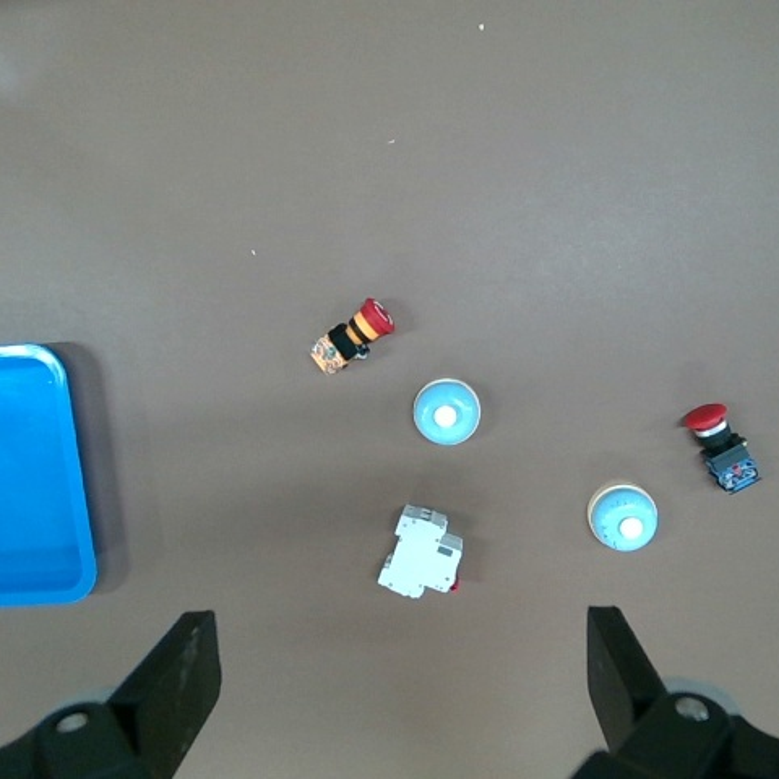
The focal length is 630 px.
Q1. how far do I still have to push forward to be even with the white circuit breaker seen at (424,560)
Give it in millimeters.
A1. About 411 millimeters.

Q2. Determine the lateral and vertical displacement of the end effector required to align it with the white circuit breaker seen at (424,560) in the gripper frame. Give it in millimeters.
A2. 3 millimeters to the left / 147 millimeters down.

